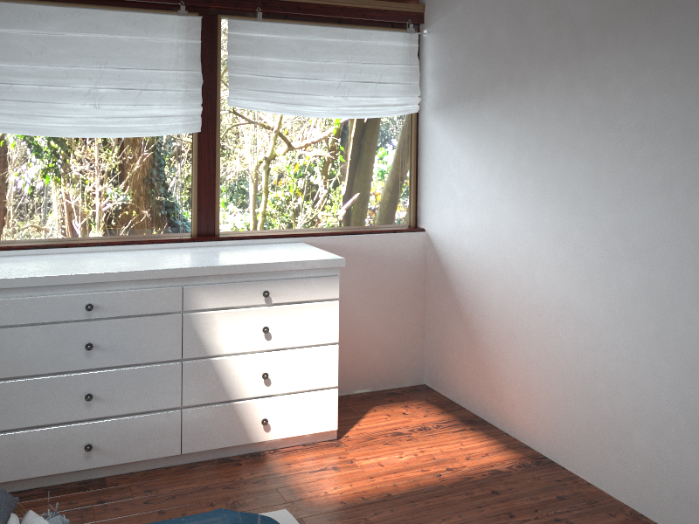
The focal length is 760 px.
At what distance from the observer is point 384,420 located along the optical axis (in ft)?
13.5

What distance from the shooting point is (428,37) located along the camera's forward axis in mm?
4359

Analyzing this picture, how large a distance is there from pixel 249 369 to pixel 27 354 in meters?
0.95

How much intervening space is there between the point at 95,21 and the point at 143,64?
1.01 feet

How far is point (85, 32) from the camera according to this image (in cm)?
362

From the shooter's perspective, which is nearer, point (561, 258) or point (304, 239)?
point (561, 258)

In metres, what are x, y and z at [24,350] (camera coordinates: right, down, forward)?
(-1.31, 0.35, 3.15)

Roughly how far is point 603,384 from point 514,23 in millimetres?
1715

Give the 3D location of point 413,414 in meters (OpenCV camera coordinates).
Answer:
(0.34, 0.79, 4.19)

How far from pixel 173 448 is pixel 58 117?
164 centimetres

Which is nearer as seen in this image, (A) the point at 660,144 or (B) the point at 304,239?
(A) the point at 660,144

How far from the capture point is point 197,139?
13.1ft

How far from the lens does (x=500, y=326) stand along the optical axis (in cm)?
394

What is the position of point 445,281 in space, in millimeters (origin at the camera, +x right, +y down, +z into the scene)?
(541, 105, 4387)

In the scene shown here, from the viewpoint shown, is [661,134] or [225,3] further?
[225,3]

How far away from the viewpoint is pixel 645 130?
2.94 m

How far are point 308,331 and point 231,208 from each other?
35.6 inches

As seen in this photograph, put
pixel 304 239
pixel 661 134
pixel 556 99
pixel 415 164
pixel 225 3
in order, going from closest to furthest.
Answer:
pixel 661 134
pixel 556 99
pixel 225 3
pixel 304 239
pixel 415 164

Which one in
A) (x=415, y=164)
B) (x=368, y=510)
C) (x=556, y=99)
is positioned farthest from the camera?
(x=415, y=164)

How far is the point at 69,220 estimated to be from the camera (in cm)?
381

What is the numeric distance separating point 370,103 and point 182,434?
2.01 metres

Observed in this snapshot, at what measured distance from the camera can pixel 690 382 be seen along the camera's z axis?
2.88 metres

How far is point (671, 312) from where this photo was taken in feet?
9.60
